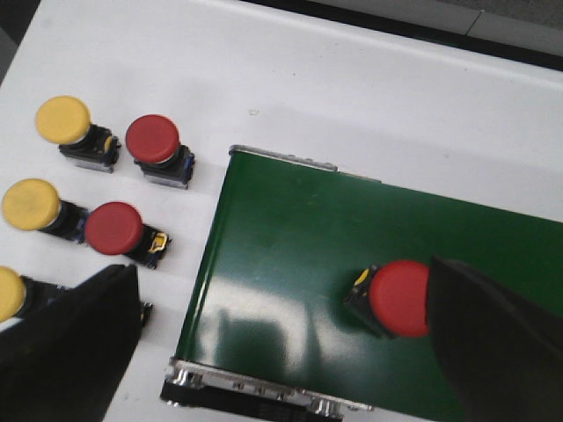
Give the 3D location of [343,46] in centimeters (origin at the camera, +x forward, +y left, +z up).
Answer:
(42.4, -6.0, 14.2)

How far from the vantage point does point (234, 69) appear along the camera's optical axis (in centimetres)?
41.2

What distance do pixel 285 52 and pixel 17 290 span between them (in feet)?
0.98

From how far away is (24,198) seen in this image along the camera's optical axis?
0.29 meters

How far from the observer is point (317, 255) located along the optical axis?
29.5 cm

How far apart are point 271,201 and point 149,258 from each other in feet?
0.34

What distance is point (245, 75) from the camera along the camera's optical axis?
0.41 m

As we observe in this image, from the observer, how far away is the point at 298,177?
1.014ft

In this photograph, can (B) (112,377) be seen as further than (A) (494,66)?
No

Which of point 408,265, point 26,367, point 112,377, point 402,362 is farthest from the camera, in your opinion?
point 402,362

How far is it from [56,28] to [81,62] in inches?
1.85

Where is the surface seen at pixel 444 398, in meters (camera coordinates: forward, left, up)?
(0.270, -0.101, -0.129)

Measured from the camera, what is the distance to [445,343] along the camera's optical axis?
0.313 ft

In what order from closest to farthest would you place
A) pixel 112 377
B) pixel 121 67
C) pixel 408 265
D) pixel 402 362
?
pixel 112 377
pixel 408 265
pixel 402 362
pixel 121 67

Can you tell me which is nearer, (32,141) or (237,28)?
(32,141)

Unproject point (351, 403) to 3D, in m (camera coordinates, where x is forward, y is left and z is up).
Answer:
(0.269, -0.043, -0.131)

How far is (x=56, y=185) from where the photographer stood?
37.1 centimetres

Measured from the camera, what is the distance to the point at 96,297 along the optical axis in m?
0.08

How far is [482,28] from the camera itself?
1.327ft

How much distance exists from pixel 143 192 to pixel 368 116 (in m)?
0.21

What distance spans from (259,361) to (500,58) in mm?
363

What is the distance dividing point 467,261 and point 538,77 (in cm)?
23.5

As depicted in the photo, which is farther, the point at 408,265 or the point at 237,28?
the point at 237,28
